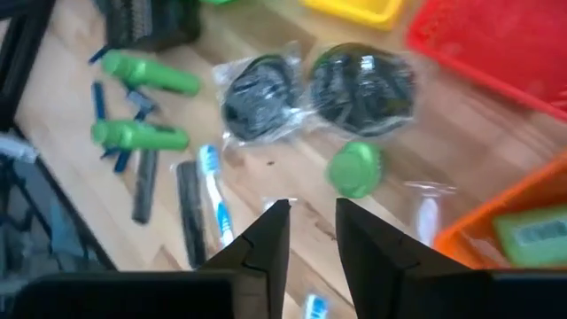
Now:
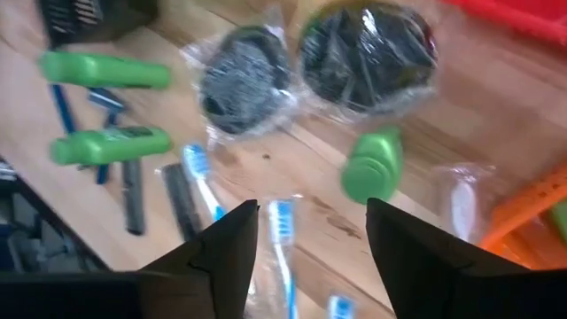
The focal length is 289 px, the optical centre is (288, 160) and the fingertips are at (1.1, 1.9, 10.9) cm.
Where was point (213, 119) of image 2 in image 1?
[231, 126]
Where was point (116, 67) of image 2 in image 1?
[159, 73]
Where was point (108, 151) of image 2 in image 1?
[138, 138]
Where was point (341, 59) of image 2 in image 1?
[341, 89]
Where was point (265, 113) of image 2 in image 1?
[275, 126]
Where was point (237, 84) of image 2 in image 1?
[256, 99]
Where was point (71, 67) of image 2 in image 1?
[126, 66]
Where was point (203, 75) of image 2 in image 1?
[228, 89]
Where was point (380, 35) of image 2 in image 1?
[374, 74]
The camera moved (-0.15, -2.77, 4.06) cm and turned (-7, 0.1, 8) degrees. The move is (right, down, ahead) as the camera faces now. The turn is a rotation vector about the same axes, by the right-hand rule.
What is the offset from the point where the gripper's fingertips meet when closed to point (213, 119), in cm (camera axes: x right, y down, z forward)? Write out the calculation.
In image 1: (231, 126)
Lens distortion: small
With the camera's turn undone = (231, 126) rotated by (7, -0.1, -8) degrees = (223, 98)
Parallax in y = 98 − 119 = -21 px
Pixels from centre = 98 − 160 = -62 px
Depth = (focal length × move down − pixels from centre × move ahead) ÷ parallax = (289 × (-2.77) − (-62) × 4.06) ÷ (-21) = (-800.53 − (-251.72)) ÷ (-21) = -548.81 ÷ (-21) = 26.1 cm
Right of the camera = (x − centre x) × depth ÷ focal length = (213 − 288) × 26.1 ÷ 289 = -6.8 cm
Down from the camera = (y − centre y) × depth ÷ focal length = (119 − 160) × 26.1 ÷ 289 = -3.7 cm
From the fingertips = (right, down, depth) − fingertips = (-6.8, -3.7, 26.1) − (1.1, 1.9, 10.9) = (-7.9, -5.6, 15.2) cm
Would closing now pinch that exact spot? no
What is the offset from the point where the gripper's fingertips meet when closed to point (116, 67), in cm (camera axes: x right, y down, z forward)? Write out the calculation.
In image 1: (159, 73)
Lens distortion: small
With the camera's turn undone = (159, 73) rotated by (7, -0.1, -8) degrees = (139, 53)
Parallax in x = 139 − 116 = 23 px
Pixels from centre = 139 − 288 = -149 px
Depth = (focal length × move right − pixels from centre × move ahead) ÷ parallax = (289 × (-0.15) − (-149) × 4.06) ÷ 23 = (-43.35 − (-604.94)) ÷ 23 = 561.59 ÷ 23 = 24.4 cm
Right of the camera ≈ -14.8 cm
Down from the camera ≈ -7.9 cm
From the fingertips = (right, down, depth) − fingertips = (-14.8, -7.9, 24.4) − (1.1, 1.9, 10.9) = (-15.9, -9.8, 13.5) cm
Would closing now pinch that exact spot? no
